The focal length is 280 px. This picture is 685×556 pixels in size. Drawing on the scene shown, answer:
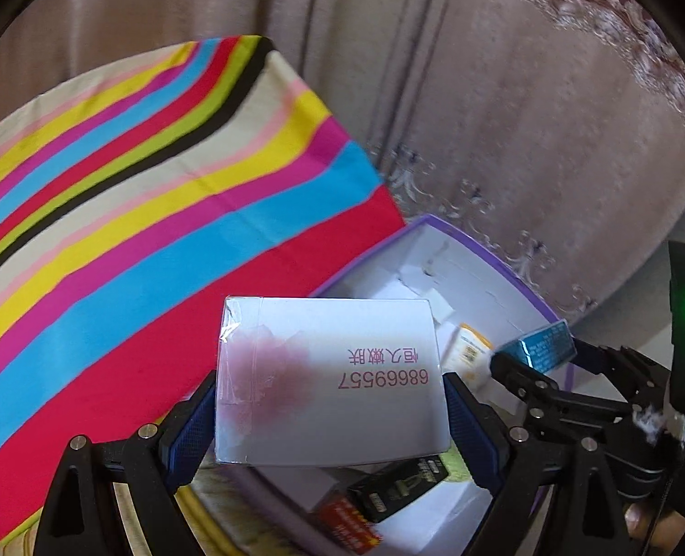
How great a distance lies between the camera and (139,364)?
0.152 m

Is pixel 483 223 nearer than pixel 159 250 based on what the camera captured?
No

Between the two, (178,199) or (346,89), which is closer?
(178,199)

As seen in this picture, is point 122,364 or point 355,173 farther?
point 355,173

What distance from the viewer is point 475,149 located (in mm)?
746

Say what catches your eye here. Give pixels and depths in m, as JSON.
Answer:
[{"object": "white carton", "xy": [331, 381], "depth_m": 0.097}]

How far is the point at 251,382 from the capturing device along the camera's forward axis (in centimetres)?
9.3

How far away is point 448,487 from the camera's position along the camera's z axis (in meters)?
0.207

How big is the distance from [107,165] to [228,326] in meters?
0.382

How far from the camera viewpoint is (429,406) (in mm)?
96

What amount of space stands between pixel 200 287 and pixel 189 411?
14.4 cm

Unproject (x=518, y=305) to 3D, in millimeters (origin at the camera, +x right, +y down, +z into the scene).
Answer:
(192, 27, 262)

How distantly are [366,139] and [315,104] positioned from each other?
2.351 feet

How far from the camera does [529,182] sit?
68.3cm

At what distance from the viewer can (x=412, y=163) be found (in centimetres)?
88.5

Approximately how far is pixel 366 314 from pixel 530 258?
3.088 feet

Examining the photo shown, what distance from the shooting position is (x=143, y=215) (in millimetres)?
232

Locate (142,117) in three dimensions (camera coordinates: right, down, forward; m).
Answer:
(-0.336, -0.282, 0.329)
